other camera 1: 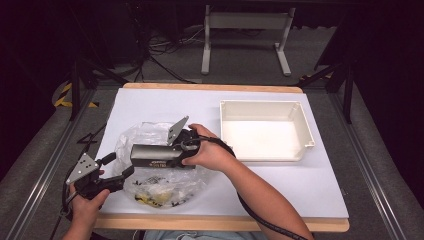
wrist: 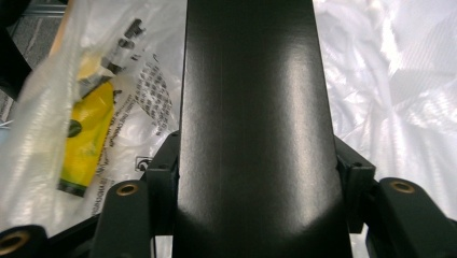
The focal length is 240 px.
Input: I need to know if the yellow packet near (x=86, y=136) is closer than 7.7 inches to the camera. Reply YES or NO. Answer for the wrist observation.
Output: YES
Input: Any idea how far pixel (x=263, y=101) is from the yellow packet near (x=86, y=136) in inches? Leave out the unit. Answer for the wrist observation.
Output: 5.0
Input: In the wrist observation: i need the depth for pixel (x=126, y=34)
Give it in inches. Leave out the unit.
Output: 6.1
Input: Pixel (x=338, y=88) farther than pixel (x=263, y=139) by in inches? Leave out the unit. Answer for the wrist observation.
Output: 4.5
